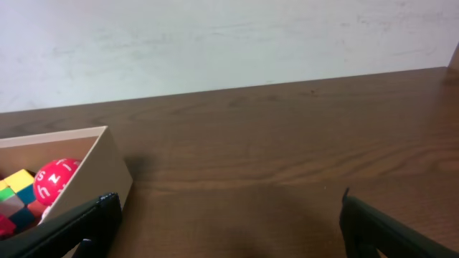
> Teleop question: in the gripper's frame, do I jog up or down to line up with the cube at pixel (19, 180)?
Go down.
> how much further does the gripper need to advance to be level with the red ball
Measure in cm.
Roughly 16 centimetres ahead of the tips.
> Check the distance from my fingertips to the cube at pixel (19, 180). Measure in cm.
35 centimetres.
